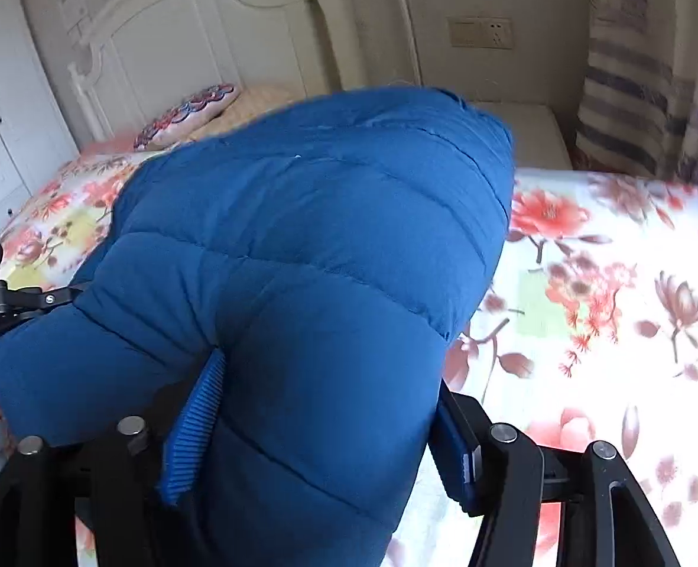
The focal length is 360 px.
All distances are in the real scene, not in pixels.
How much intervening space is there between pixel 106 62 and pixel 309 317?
173.4 cm

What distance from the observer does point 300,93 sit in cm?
100.5

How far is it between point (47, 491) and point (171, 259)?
0.094 metres

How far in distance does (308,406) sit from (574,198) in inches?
11.64

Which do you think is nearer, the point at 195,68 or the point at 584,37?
the point at 584,37

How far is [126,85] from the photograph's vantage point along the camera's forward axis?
46.04 inches

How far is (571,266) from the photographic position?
8.61 inches

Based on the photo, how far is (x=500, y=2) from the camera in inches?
25.77

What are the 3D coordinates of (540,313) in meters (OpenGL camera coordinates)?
(0.117, -0.019, -0.200)

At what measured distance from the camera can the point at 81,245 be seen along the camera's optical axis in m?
0.381

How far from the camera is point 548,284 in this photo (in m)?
0.214

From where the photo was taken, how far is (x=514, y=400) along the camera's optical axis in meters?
0.166

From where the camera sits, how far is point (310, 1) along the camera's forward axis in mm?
781

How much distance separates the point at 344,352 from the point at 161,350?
65 millimetres

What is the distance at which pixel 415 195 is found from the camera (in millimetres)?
119

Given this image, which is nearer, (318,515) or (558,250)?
(318,515)

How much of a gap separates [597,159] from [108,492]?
813 millimetres

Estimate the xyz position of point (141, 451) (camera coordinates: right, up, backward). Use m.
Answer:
(-0.043, -0.037, -0.063)

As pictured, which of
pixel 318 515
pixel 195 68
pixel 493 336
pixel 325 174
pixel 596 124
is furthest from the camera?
pixel 195 68

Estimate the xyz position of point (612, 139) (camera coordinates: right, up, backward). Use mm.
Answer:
(520, 267, -529)

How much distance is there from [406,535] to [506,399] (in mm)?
83

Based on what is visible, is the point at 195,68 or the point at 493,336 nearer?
the point at 493,336

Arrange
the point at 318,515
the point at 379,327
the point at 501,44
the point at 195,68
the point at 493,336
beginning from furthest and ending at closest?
the point at 195,68 > the point at 501,44 > the point at 493,336 > the point at 379,327 > the point at 318,515
